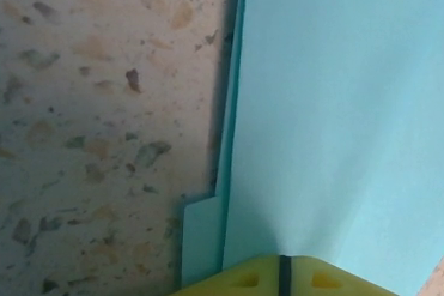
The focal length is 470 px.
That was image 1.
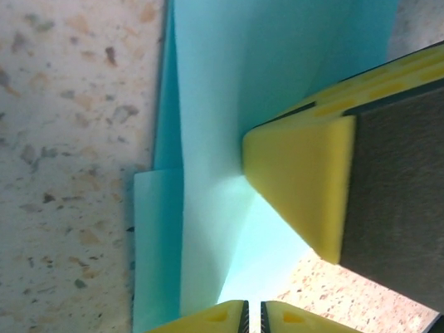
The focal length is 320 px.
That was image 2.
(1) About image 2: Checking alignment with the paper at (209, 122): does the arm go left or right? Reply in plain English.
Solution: Hmm, left.
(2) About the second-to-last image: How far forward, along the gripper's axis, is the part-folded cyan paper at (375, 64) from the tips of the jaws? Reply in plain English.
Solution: About 0.024 meters along the axis.
